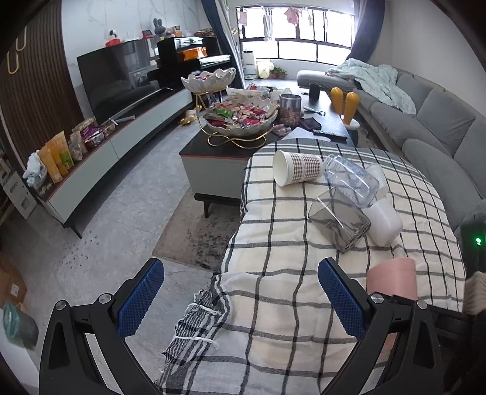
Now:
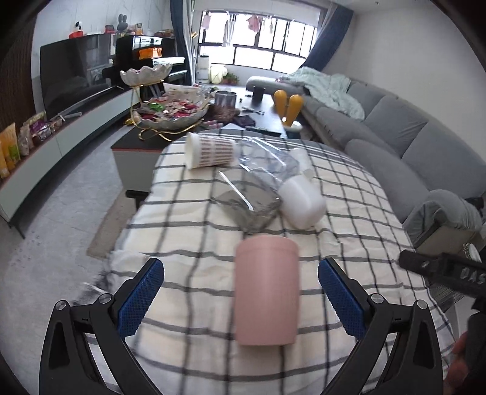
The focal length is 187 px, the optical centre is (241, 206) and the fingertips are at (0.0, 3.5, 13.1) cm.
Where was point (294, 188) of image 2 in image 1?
[379, 211]
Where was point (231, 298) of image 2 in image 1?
[330, 309]
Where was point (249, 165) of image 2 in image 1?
[333, 180]
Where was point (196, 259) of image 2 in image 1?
[301, 276]
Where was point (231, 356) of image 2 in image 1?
[325, 357]
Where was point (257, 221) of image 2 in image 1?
[351, 241]
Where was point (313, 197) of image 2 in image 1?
[392, 219]
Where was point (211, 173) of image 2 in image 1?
[302, 190]
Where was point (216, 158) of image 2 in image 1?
[306, 176]
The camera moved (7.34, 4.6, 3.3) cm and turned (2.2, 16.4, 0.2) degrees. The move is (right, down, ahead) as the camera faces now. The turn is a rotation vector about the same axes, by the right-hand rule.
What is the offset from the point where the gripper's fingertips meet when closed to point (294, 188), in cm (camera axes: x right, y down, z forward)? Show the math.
In image 1: (379, 211)
Lens distortion: noticeable, but triangulation still works here
Without the rotation = (379, 211) rotated by (-2.2, -16.4, -0.2) degrees = (309, 217)
Disparity in y = 217 - 188 = 29 px
Pixels from centre = 217 - 206 = 11 px
Depth = (focal length * move down - pixels from centre * move ahead) / disparity = (187 * 4.6 - 11 * 3.3) / 29 = (860.2 - 36.3) / 29 = 823.9 / 29 = 28.4 cm
Right of the camera: about 8.4 cm
Down from the camera: about -2.8 cm
From the fingertips = (right, down, depth) - fingertips = (8.4, -2.8, 28.4) - (0.0, 3.5, 13.1) = (8.4, -6.3, 15.3) cm
If I closed now, would that point be between the fingertips? no
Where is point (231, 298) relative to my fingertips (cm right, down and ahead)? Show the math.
In image 1: (330, 309)
Lens distortion: too large to triangulate
Depth: about 20.4 cm
Right of the camera: about -1.1 cm
Down from the camera: about 10.9 cm
From the fingertips = (right, down, depth) - fingertips = (-1.1, 10.9, 20.4) - (0.0, 3.5, 13.1) = (-1.1, 7.4, 7.3) cm
If I closed now, would that point be between the fingertips? no
